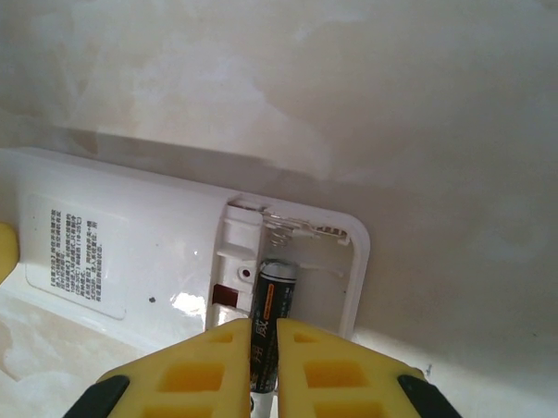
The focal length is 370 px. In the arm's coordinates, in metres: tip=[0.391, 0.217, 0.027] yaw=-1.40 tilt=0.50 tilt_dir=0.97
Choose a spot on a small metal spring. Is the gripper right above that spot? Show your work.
Small metal spring: pixel (279, 228)
Going straight down, the gripper lands at: (281, 315)
Gap right in the image ≈ 0.003 m
Gap up in the image ≈ 0.027 m
Image right, in the arm's axes = (cos(yaw), sin(yaw)) = (cos(-1.40), sin(-1.40)) = (0.170, -0.985)
Image up, in the arm's axes = (-sin(yaw), cos(yaw)) = (0.985, 0.170)
Move = gap right · image right + gap up · image up = 0.003 · (0.170, -0.985) + 0.027 · (0.985, 0.170) = (0.027, 0.002) m
Goal = tip + move = (0.391, 0.217) + (0.027, 0.002) = (0.418, 0.219) m
Length of the move = √(0.027² + 0.002²) = 0.027 m
Lined up (within 0.02 m)? 0.027 ≥ 0.02, so no
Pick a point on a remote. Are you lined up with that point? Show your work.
Remote: pixel (132, 233)
Going straight down, the gripper lands at: (281, 315)
Gap right in the image ≈ -0.037 m
Gap up in the image ≈ 0.025 m
Image right, in the arm's axes = (cos(yaw), sin(yaw)) = (cos(-1.40), sin(-1.40)) = (0.170, -0.985)
Image up, in the arm's axes = (-sin(yaw), cos(yaw)) = (0.985, 0.170)
Move = gap right · image right + gap up · image up = -0.037 · (0.170, -0.985) + 0.025 · (0.985, 0.170) = (0.018, 0.041) m
Goal = tip + move = (0.391, 0.217) + (0.018, 0.041) = (0.409, 0.258) m
Length of the move = √(0.018² + 0.041²) = 0.045 m
Lined up (within 0.02 m)? 0.045 ≥ 0.02, so no
